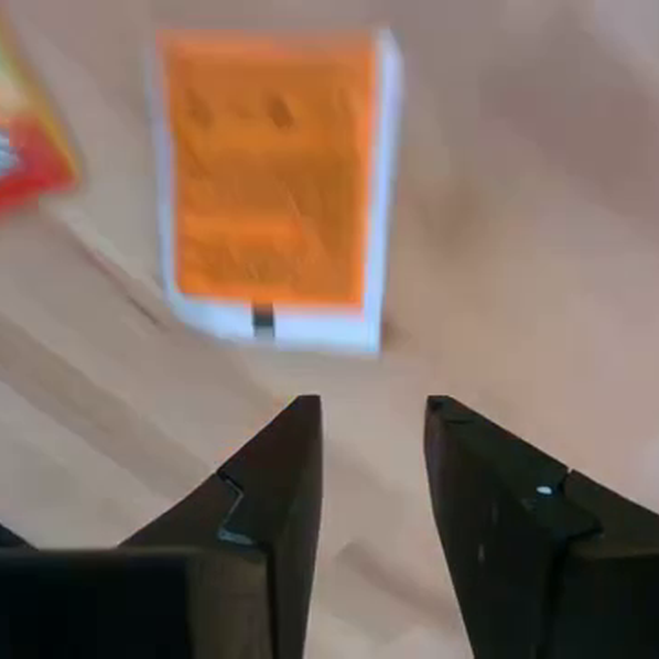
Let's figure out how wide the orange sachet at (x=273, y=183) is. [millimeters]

67

